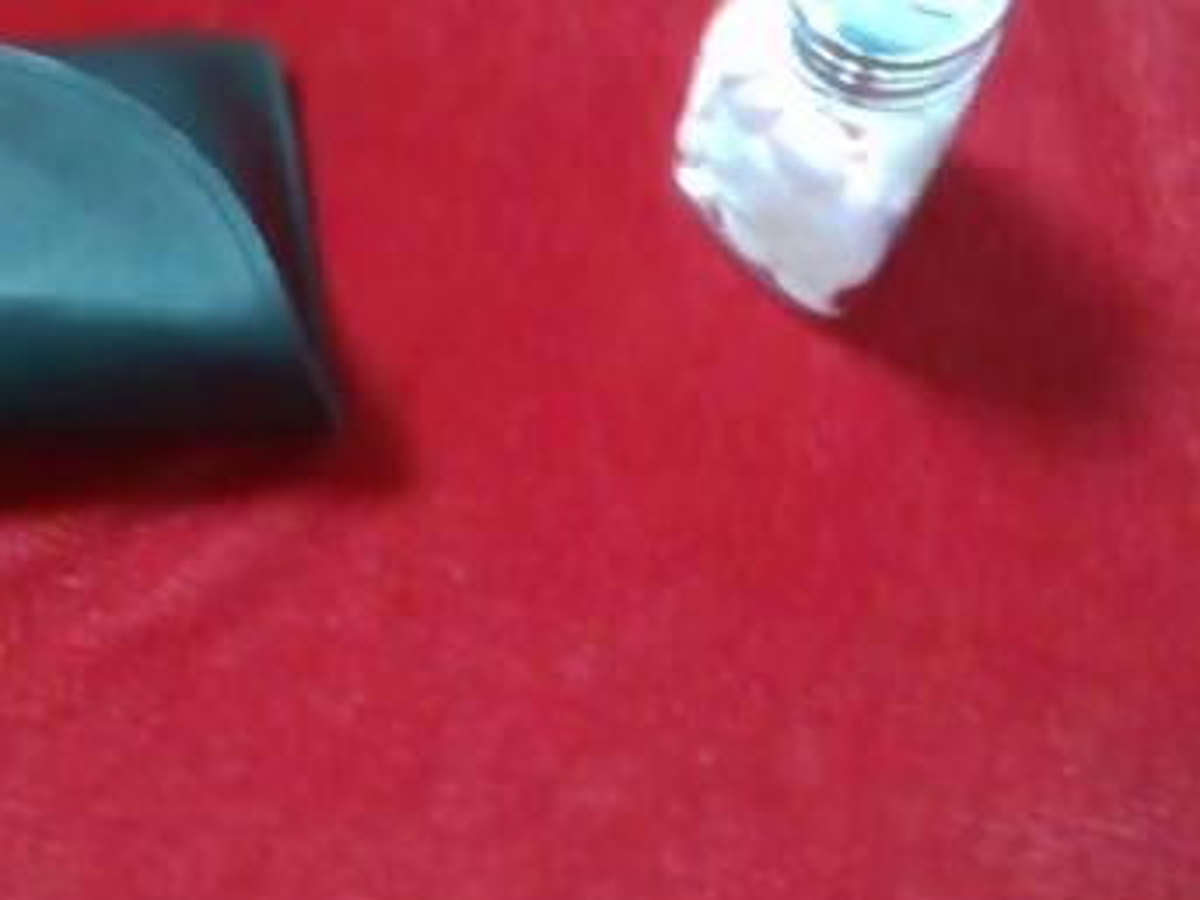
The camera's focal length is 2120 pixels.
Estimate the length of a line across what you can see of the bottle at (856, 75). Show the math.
True span: about 4.0 cm
Edge pixels: (721, 8), (956, 125)
Span in pixels = sqrt((956 - 721)^2 + (125 - 8)^2) = 263 px
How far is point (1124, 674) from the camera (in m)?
0.346
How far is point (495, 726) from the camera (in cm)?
34.3
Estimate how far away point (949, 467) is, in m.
0.355
